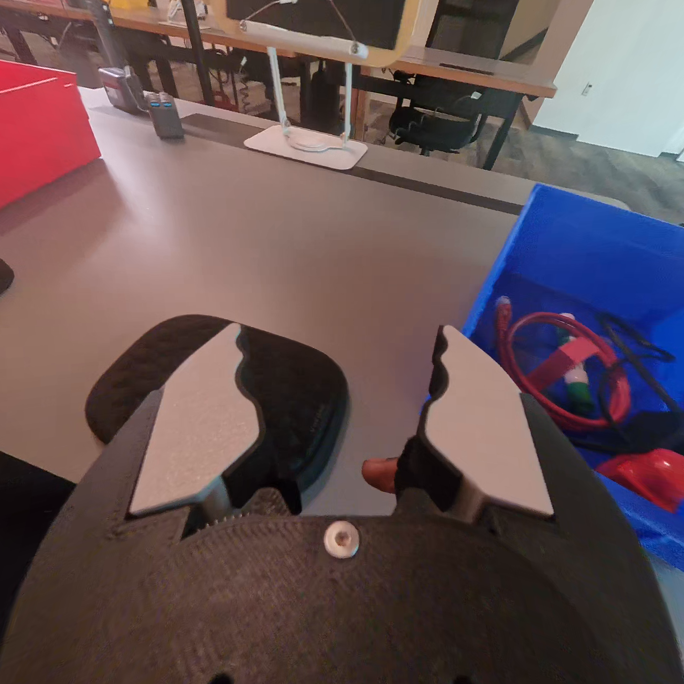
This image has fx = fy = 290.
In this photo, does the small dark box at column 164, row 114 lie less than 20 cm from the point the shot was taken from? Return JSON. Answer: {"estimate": false}
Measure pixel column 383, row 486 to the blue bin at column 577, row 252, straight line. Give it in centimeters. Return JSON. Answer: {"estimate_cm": 34.8}
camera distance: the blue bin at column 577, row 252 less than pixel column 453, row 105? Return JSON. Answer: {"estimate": true}
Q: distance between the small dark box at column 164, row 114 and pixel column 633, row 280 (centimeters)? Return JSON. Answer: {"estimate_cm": 75.9}
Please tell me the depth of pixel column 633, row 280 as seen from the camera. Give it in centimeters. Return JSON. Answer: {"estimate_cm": 32.1}
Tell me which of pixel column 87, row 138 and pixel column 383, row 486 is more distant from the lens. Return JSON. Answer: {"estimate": "pixel column 87, row 138"}
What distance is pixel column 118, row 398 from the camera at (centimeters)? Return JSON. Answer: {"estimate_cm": 20.6}
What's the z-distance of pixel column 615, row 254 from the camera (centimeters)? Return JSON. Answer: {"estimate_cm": 31.7}
